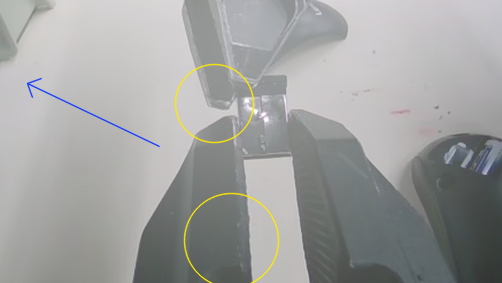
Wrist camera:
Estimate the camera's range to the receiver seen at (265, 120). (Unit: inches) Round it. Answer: 4 inches.
